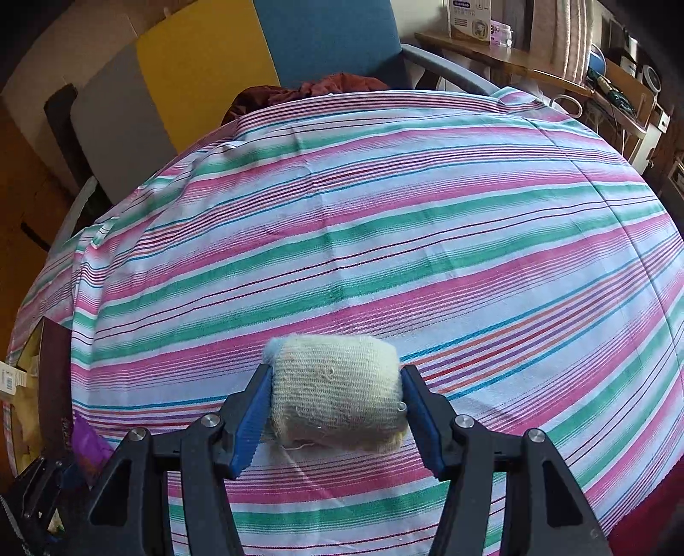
[request] Distance of the rolled sock seen at <336, 391> from camera < 40 mm?
[reply] No
[request] Distance of pixel <324, 448> from camera < 59 mm?
[reply] No
[request] Distance of pixel <542, 315> from camera < 200 mm?
[reply] Yes
[request] Distance of pixel <341, 220> from camera < 400 mm?
[reply] Yes
[request] Distance of pixel <256, 415> from camera < 40 mm?
[reply] No
[request] Distance of pixel <316, 522> from camera < 50 mm?
[reply] No
[request] Would you say pixel <461, 191> or pixel <214, 140> is farther from the camera? Tell me briefly.
[reply] Pixel <214, 140> is farther.
